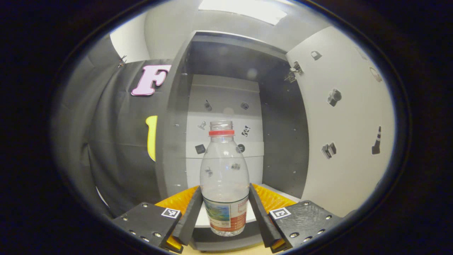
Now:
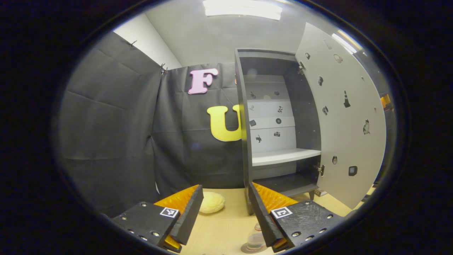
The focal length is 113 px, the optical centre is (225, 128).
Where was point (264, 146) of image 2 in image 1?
[215, 182]
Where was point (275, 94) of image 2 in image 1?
[243, 107]
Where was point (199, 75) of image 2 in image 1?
[152, 71]
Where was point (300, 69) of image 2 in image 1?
[290, 73]
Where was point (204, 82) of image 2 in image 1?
[153, 81]
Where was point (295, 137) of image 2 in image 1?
[261, 172]
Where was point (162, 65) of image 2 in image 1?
[123, 57]
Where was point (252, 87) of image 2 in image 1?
[209, 93]
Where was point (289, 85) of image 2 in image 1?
[265, 96]
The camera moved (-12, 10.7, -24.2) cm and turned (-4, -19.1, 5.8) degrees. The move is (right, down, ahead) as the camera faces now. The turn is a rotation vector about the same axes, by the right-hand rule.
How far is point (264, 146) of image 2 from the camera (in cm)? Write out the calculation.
Match in image 1: (215, 182)
Lens distortion: too large to triangulate
Depth ~ 67.7 cm
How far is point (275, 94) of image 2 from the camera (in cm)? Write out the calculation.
Match in image 1: (243, 107)
Lens distortion: too large to triangulate
Depth ~ 72.0 cm
